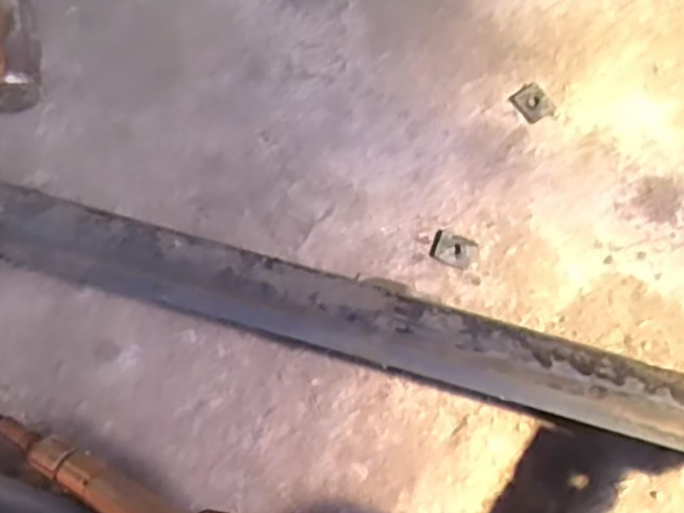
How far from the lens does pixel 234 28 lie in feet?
2.62

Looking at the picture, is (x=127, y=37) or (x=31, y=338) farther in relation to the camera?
(x=127, y=37)

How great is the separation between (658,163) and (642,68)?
11.5 cm

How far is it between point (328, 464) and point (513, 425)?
0.541 ft

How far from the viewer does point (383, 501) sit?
629 millimetres

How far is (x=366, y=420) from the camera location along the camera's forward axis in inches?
25.76

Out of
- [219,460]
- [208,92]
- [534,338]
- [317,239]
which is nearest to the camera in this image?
[534,338]

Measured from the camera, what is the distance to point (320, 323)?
58.2 cm

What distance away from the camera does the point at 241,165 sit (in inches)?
29.12

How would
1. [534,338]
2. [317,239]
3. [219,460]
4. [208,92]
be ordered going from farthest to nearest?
[208,92] > [317,239] > [219,460] > [534,338]

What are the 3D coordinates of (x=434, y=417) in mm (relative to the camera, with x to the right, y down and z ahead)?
(81, 141, 653)

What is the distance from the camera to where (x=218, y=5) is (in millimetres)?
808

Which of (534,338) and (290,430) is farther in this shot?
(290,430)

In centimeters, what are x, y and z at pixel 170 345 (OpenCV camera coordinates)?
(-15.3, 8.0, 67.0)

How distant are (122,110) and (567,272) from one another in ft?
1.53

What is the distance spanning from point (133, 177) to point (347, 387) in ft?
0.96

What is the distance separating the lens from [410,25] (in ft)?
2.61

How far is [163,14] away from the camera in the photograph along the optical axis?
81.0 centimetres

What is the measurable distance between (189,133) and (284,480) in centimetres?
35.0

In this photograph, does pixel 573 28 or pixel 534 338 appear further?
pixel 573 28

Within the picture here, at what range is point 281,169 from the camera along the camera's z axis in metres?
0.74

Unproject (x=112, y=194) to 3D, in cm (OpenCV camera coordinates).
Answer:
(-22.1, -5.9, 72.9)

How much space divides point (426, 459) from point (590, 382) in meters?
0.16
